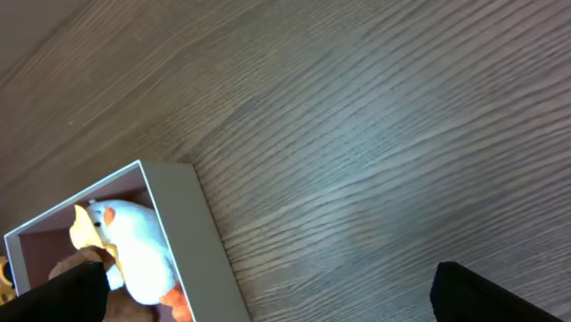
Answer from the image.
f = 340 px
(1) Nearer to camera: pixel (x=255, y=72), or pixel (x=86, y=56)?
Solution: Pixel (x=255, y=72)
(2) Which is the more distant of pixel (x=321, y=213) and pixel (x=174, y=109)?
Solution: Pixel (x=174, y=109)
(3) Along the viewing direction, how far away is pixel (x=64, y=14)?
Solution: ~45.0 cm
(4) Let me know the depth of pixel (x=1, y=174).
Solution: ~47.8 cm
(5) What's the distance between pixel (x=321, y=213) and pixel (x=255, y=72)?
Solution: ~16.7 cm
